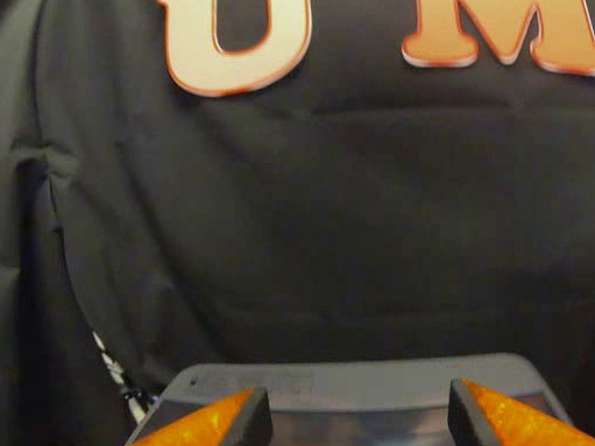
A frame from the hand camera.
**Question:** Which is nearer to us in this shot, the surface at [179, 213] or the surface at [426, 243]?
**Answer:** Closer: the surface at [426, 243]

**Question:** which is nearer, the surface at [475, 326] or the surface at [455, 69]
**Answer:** the surface at [455, 69]

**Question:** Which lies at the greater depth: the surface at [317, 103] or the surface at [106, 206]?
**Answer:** The surface at [106, 206], I'd say.

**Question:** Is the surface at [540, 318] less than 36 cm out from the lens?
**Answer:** No.

